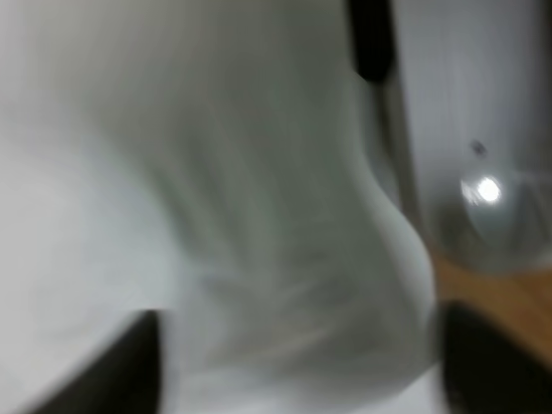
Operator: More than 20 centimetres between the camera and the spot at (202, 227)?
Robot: Yes
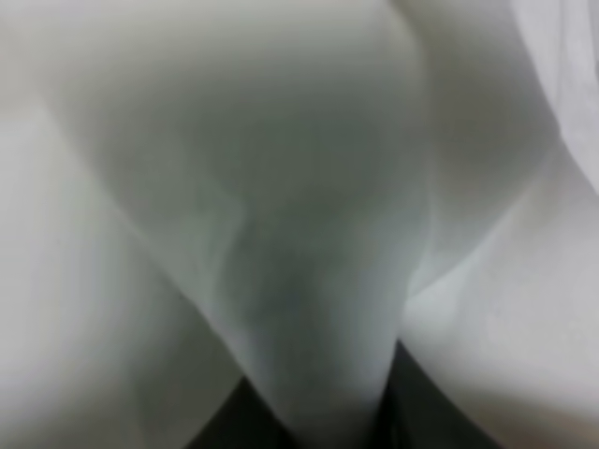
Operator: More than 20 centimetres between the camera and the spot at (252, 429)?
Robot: No
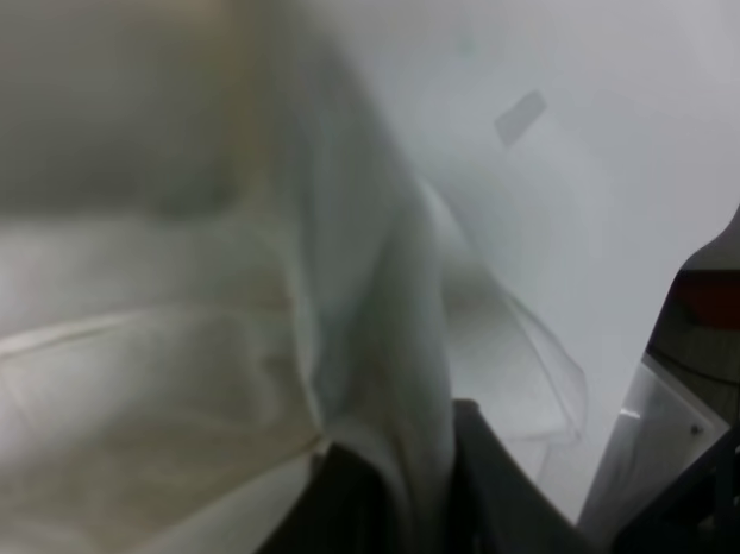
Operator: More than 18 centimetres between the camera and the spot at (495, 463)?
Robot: No
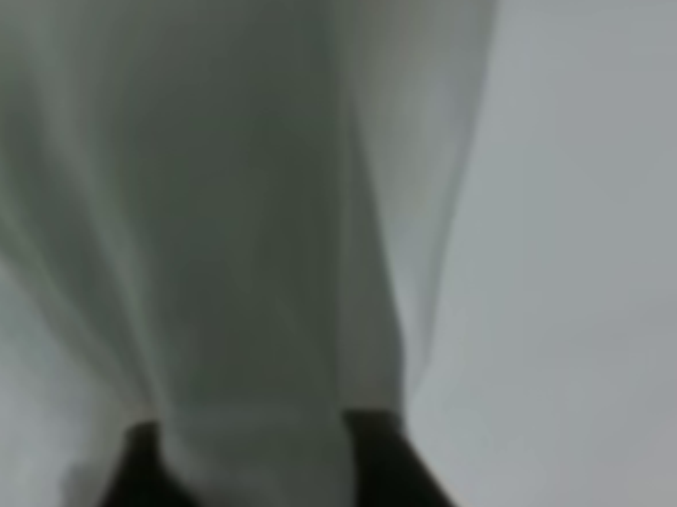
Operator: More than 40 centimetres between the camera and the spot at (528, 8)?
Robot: No
